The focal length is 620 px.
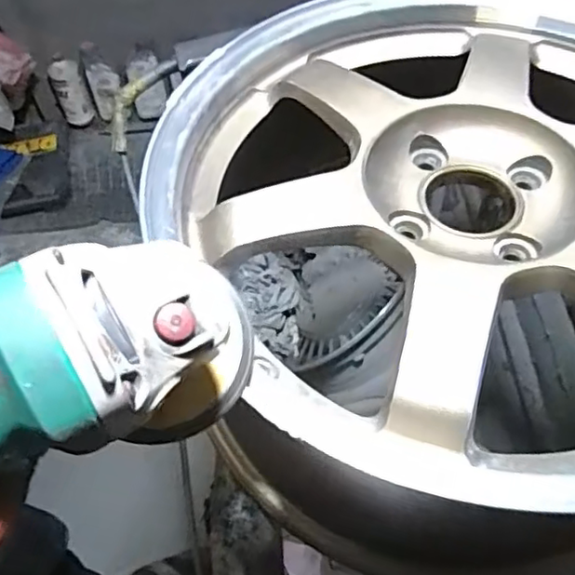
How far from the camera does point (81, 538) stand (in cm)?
113.5

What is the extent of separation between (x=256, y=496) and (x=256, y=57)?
340 mm

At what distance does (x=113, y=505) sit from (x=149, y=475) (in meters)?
0.09

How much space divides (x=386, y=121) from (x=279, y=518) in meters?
0.30

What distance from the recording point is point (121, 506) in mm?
1140

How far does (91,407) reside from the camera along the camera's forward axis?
0.689ft

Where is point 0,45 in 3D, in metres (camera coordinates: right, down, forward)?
(-0.678, -0.572, 1.449)

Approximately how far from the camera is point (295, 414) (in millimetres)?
316

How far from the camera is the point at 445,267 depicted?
14.90 inches

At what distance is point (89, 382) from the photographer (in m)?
0.21

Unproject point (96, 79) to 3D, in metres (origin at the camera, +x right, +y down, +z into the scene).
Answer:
(-0.501, -0.544, 1.609)

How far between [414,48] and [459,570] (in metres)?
0.41

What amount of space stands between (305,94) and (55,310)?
313mm

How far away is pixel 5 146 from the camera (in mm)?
1615

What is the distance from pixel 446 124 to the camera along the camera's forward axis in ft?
1.50

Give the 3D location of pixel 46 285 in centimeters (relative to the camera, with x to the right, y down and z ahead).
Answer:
(-8.4, -0.1, 21.5)

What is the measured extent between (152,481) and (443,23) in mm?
915

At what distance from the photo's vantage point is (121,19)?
151.0 centimetres
